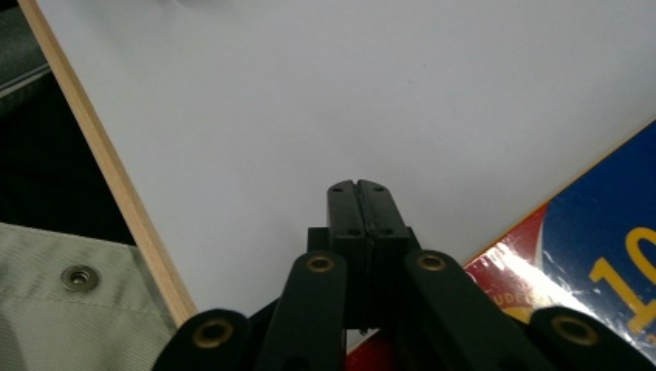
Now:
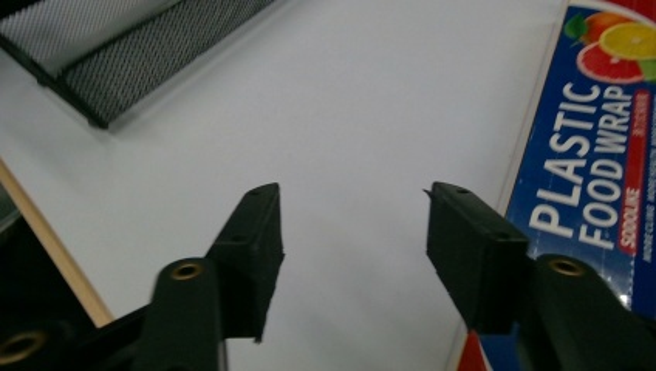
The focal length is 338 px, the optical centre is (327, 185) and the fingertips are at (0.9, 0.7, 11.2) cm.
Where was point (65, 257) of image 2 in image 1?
[100, 138]
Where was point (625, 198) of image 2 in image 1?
out of view
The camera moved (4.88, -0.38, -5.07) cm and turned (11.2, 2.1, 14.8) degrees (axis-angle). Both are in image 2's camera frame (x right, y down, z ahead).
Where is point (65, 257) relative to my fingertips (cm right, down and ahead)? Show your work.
In image 1: (100, 138)
Lens distortion: small
Corrected for the turn = (100, 138) rotated by (-11.2, -2.1, -14.8) degrees = (83, 267)
Shift in x = 83 - 65 = 18 px
Pixels from centre = 83 - 327 = -244 px
Depth = (focal length · move right - pixels from centre · move ahead) / shift = (338 · 4.88 - (-244) · (-5.07)) / 18 = (1649.44 - 1237.08) / 18 = 412.36 / 18 = 22.9 cm
Right of the camera ≈ -18.0 cm
Down from the camera ≈ 4.9 cm
From the fingertips = (right, down, depth) - fingertips = (-18.0, 4.9, 22.9) - (0.9, 0.7, 11.2) = (-18.9, 4.2, 11.7) cm
Would the fingertips close on that exact spot? no
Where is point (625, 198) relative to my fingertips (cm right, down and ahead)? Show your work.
In image 1: out of view, so can't triangulate
Estimated depth ≈ 12.3 cm
Right of the camera ≈ 11.0 cm
Down from the camera ≈ 0.5 cm
From the fingertips = (right, down, depth) - fingertips = (11.0, 0.5, 12.3) - (0.9, 0.7, 11.2) = (10.1, -0.2, 1.1) cm
Would the fingertips close on that exact spot? no
